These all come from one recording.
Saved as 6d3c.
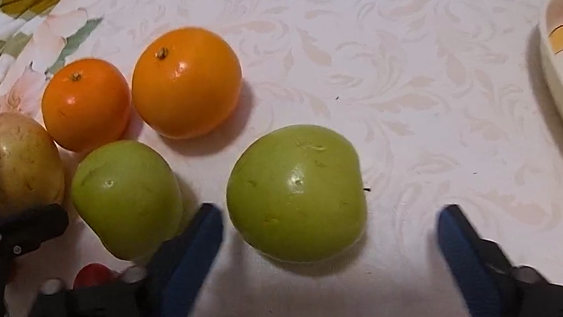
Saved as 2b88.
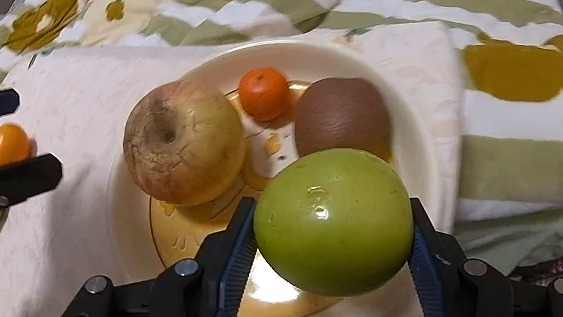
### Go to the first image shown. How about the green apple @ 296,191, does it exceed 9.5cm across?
no

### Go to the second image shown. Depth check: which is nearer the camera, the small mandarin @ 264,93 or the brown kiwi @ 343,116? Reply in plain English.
Between the small mandarin @ 264,93 and the brown kiwi @ 343,116, the one closer to the camera is the brown kiwi.

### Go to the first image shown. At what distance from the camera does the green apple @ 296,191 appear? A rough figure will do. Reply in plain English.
Seen from the camera, the green apple @ 296,191 lies at a depth of 10cm.

